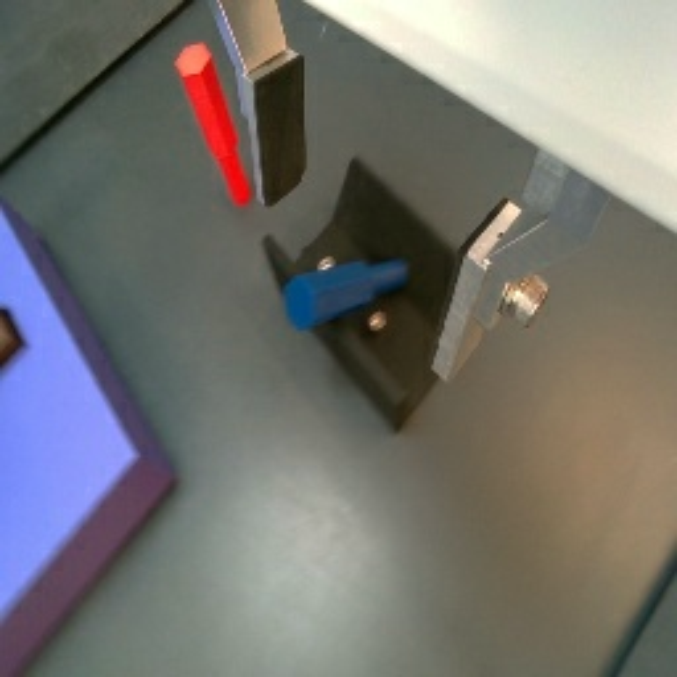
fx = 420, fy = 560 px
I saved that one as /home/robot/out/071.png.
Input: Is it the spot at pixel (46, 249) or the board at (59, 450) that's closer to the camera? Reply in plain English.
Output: That's the board at (59, 450).
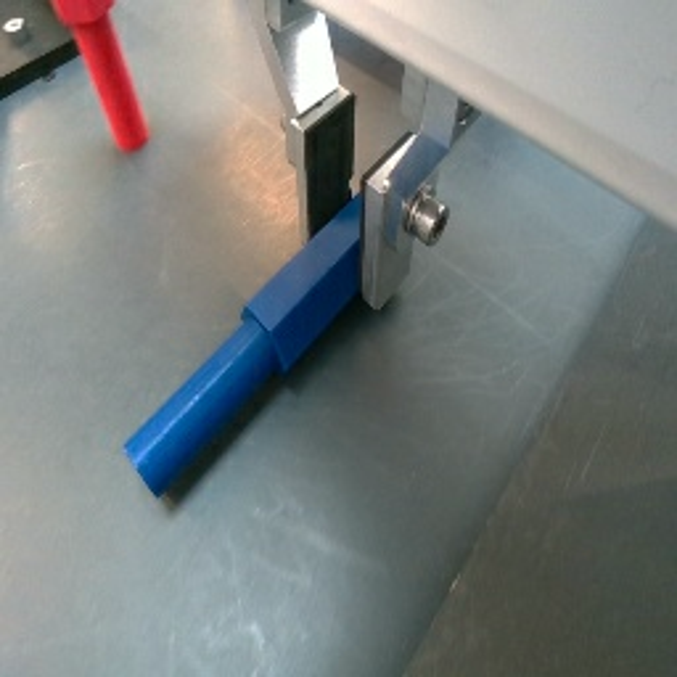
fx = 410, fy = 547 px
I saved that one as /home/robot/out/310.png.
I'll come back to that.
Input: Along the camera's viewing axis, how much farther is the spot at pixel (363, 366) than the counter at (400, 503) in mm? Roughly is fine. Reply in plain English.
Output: 21 millimetres farther.
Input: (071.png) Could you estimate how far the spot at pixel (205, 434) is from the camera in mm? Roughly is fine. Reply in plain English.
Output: Roughly 287 millimetres.
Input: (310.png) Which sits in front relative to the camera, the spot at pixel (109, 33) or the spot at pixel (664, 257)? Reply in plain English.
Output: The spot at pixel (664, 257) sits closer.
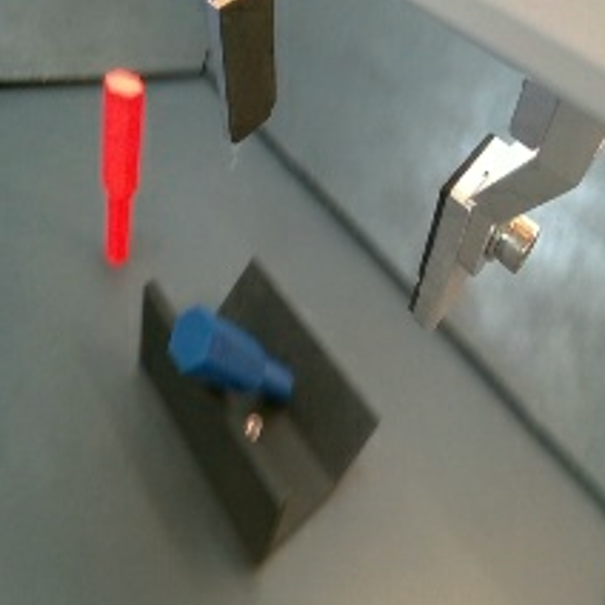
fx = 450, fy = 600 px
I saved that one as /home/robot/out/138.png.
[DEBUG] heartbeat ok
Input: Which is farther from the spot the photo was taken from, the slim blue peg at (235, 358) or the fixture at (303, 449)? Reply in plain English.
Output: The farther one is the fixture.
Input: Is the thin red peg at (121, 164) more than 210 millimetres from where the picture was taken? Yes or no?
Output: Yes.
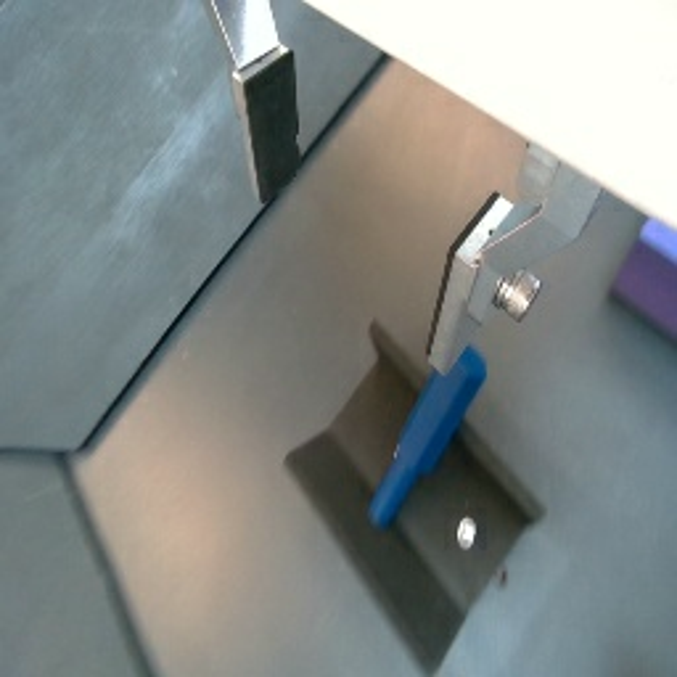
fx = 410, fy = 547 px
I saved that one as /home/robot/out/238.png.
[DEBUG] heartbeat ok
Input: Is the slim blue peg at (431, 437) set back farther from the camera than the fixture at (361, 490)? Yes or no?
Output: No.
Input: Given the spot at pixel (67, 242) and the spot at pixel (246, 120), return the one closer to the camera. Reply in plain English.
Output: The spot at pixel (246, 120) is nearer.
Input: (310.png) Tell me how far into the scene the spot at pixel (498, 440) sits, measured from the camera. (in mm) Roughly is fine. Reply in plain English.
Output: That's 128 millimetres.
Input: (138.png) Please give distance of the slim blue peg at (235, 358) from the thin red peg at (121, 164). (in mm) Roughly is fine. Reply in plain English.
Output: approx 136 millimetres
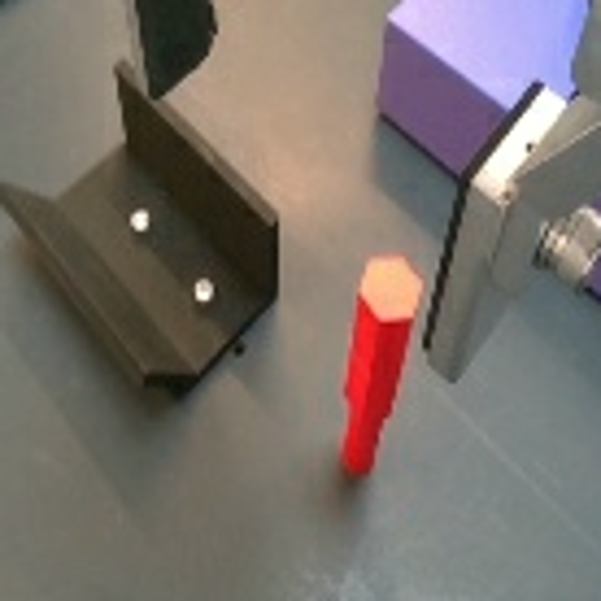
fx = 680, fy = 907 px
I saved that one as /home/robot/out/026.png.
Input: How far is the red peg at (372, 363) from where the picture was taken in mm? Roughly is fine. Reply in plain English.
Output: 252 millimetres or so.
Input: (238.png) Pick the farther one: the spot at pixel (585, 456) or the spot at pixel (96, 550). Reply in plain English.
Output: The spot at pixel (96, 550), it's more distant.
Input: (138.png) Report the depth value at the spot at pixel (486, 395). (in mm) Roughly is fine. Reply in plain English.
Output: Its depth is about 362 millimetres.
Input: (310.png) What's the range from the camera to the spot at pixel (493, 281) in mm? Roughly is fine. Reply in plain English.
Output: That's 156 millimetres.
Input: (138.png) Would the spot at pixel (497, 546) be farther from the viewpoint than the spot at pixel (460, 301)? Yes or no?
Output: No.
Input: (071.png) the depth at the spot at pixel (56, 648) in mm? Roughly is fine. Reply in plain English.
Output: 254 millimetres.
